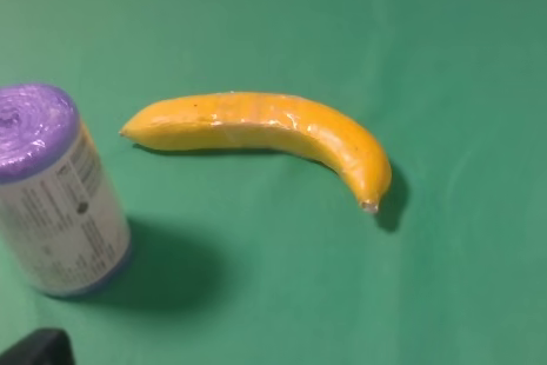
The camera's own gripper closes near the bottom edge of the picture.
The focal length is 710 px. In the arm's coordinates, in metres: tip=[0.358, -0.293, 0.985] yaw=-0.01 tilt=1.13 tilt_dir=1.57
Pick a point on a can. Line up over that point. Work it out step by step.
Can: at (39, 188)
Going straight down, the gripper lands: below the image
Offset right in the image ≈ -0.140 m
Offset up in the image ≈ 0.166 m
Image right, in the arm's axes = (cos(yaw), sin(yaw)) = (cos(-0.01), sin(-0.01)) = (1.000, -0.010)
Image up, in the arm's axes = (-sin(yaw), cos(yaw)) = (0.010, 1.000)
Move = offset right * image right + offset up * image up = -0.140 * (1.000, -0.010) + 0.166 * (0.010, 1.000) = (-0.138, 0.167) m
Target = tip + move = (0.358, -0.293) + (-0.138, 0.167) = (0.220, -0.126) m
Distance to move = sqrt((-0.138)^2 + 0.167^2) = 0.217 m
Lined up before the move (within 0.02 m)? 0.217 >= 0.02, so no
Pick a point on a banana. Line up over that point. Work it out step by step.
Banana: at (267, 130)
Going straight down, the gripper lands: below the image
Offset right in the image ≈ -0.041 m
Offset up in the image ≈ 0.270 m
Image right, in the arm's axes = (cos(yaw), sin(yaw)) = (cos(-0.01), sin(-0.01)) = (1.000, -0.010)
Image up, in the arm's axes = (-sin(yaw), cos(yaw)) = (0.010, 1.000)
Move = offset right * image right + offset up * image up = -0.041 * (1.000, -0.010) + 0.270 * (0.010, 1.000) = (-0.038, 0.270) m
Target = tip + move = (0.358, -0.293) + (-0.038, 0.270) = (0.320, -0.023) m
Distance to move = sqrt((-0.038)^2 + 0.270^2) = 0.273 m
Lined up before the move (within 0.02 m)? 0.273 >= 0.02, so no
